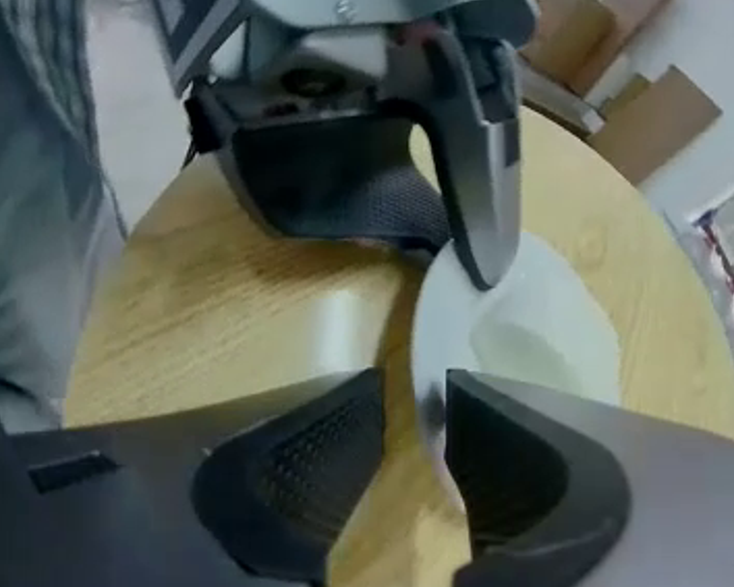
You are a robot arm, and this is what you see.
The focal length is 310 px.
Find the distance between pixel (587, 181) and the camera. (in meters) 0.244
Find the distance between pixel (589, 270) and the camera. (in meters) 0.190
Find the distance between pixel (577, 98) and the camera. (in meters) 1.755
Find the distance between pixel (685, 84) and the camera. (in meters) 1.059
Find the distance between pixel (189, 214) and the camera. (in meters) 0.120
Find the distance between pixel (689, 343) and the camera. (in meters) 0.204
